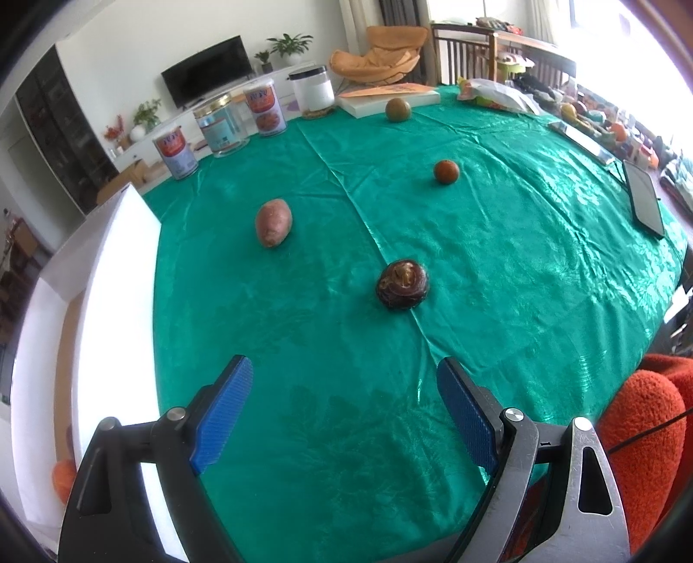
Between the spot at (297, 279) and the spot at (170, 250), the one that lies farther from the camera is the spot at (170, 250).
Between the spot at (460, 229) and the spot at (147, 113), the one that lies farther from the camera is the spot at (147, 113).
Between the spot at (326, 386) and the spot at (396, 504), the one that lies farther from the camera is the spot at (326, 386).
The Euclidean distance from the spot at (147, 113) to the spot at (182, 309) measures 2.98 m.
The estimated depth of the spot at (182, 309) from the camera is 0.26 m.
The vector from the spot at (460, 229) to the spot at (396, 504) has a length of 0.25 m.
